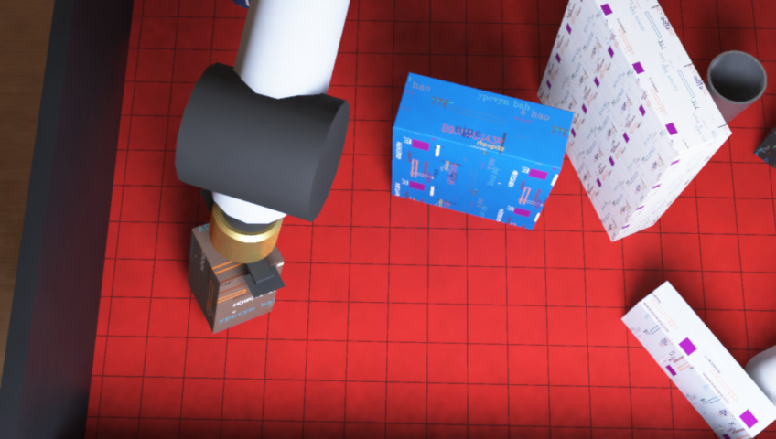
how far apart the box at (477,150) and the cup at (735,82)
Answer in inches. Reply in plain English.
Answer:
I'd say 15.2 inches.
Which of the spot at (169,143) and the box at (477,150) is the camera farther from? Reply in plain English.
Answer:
The spot at (169,143) lies farther out.
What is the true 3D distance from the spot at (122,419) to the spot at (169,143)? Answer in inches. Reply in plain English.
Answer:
13.0 inches or so.
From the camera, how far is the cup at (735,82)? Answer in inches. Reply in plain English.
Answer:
Roughly 46.3 inches.
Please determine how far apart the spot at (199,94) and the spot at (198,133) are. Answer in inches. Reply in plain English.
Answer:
~1.3 inches
